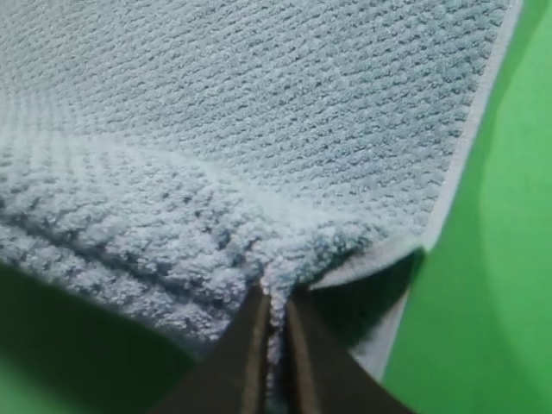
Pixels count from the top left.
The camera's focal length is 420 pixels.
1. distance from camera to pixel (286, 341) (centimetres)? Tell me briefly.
About 9.6 centimeters from the camera.
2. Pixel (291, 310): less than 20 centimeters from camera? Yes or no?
Yes
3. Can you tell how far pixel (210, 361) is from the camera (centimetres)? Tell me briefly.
Around 8.0 centimeters.
